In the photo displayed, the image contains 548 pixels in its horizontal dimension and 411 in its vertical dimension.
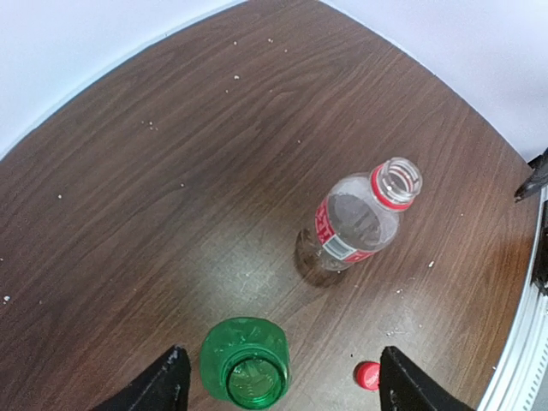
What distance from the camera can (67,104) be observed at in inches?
12.39

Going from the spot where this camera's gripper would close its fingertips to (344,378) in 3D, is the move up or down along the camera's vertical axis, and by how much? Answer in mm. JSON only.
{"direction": "down", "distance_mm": 113}

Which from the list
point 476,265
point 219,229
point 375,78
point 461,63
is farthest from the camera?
point 461,63

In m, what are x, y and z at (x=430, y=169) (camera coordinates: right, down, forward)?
(0.212, -0.064, 0.372)

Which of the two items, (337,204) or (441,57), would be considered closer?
(337,204)

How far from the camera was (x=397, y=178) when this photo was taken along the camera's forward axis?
0.530 feet

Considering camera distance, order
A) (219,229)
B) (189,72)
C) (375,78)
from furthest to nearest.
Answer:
(375,78)
(189,72)
(219,229)

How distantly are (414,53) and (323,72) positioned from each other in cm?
28.3

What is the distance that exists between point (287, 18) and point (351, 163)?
33.0 centimetres

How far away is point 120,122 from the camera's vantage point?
0.317m

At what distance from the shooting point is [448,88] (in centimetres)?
46.5

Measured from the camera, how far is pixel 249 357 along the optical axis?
0.384 feet

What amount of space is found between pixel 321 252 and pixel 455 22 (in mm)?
533

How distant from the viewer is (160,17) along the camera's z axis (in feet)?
1.234

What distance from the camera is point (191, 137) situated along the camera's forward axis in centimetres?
32.5

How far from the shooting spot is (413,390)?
64 millimetres

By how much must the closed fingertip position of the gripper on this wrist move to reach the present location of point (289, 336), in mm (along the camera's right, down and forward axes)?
(7, 65, 171)

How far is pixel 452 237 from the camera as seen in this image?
338 millimetres

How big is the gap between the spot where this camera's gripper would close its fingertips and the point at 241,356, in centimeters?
3.2

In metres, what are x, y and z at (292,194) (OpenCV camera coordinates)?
(0.012, -0.022, 0.320)

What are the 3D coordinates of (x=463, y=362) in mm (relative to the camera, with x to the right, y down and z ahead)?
(226, 184, 277)

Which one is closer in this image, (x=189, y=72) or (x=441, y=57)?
(x=189, y=72)

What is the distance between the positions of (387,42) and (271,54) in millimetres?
260

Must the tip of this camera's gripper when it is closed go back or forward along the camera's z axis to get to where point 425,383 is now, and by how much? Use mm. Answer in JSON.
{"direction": "back", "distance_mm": 29}

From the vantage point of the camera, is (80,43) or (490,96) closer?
(80,43)

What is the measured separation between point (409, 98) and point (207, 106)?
32.2 cm

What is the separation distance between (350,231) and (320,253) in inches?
2.31
